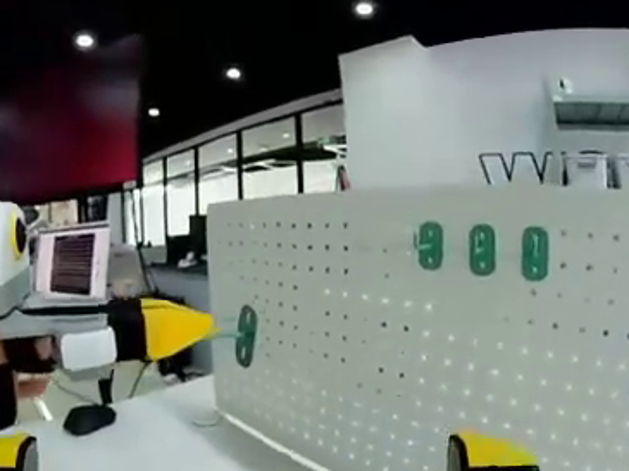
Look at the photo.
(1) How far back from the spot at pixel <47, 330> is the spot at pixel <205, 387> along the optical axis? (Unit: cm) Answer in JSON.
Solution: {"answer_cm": 54.0}
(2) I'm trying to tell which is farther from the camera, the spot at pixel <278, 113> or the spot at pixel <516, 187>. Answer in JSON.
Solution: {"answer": "spot at pixel <278, 113>"}
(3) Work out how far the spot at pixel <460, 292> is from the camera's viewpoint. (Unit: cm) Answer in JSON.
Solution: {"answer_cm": 32.3}
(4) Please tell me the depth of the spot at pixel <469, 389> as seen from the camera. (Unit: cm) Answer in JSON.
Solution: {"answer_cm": 31.2}
